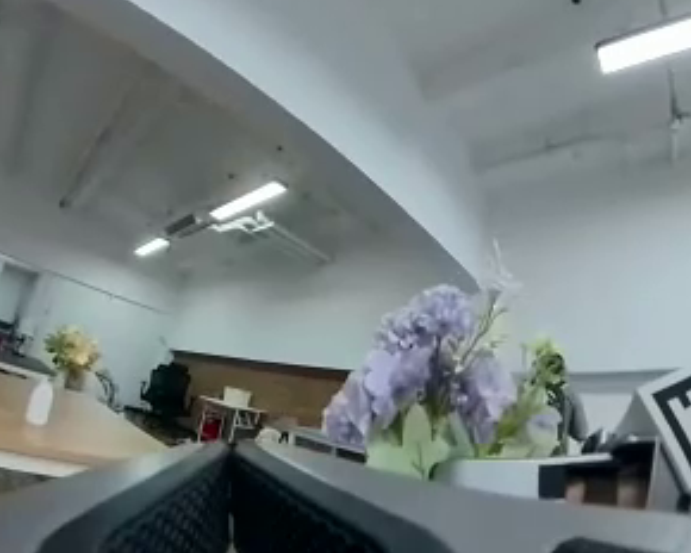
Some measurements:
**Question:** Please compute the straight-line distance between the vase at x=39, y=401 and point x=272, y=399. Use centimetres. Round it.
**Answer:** 411 centimetres.

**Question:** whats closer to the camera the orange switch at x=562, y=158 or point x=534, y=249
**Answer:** Not in this picture.

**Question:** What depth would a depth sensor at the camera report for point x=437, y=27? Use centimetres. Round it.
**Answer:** 241 centimetres.

